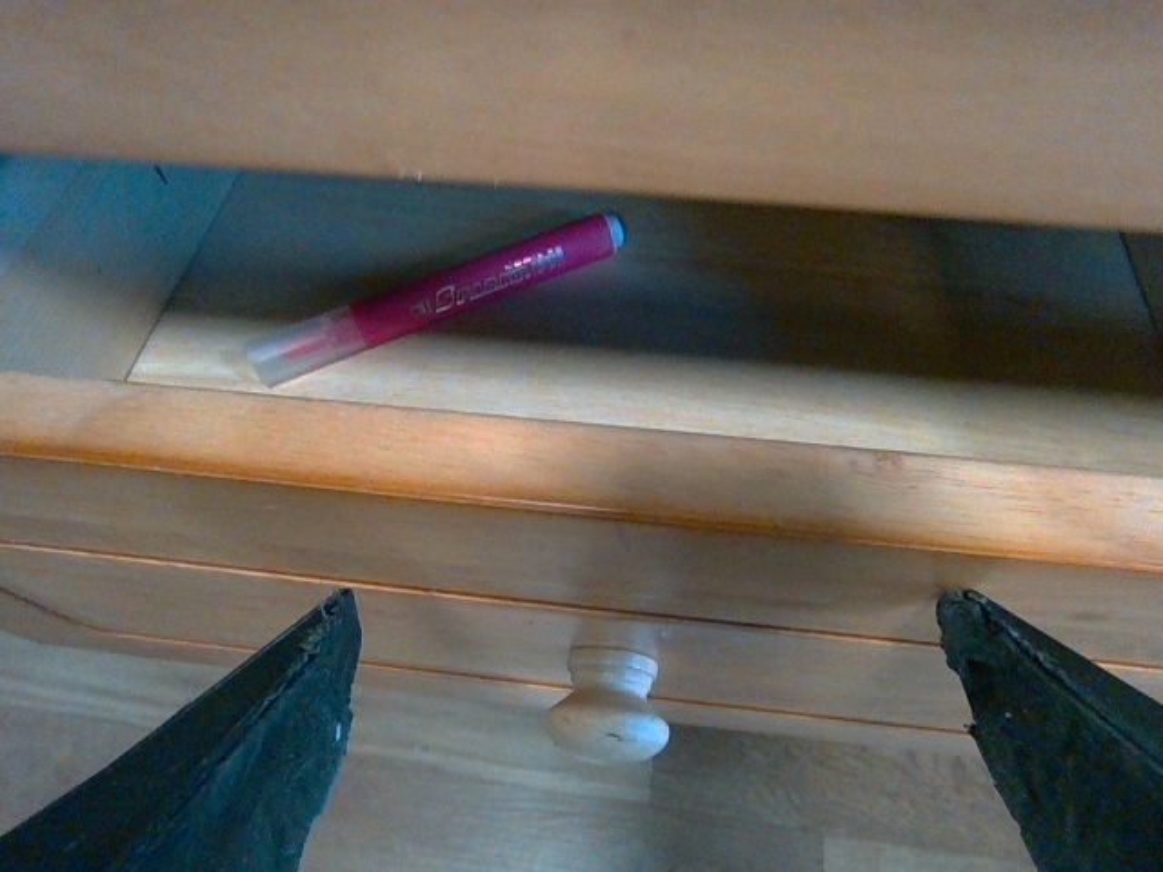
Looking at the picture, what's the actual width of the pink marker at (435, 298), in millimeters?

14

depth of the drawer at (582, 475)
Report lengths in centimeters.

9

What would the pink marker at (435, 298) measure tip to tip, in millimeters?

126

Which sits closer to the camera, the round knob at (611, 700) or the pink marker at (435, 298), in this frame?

round knob

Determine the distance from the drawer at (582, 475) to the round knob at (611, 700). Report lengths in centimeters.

6

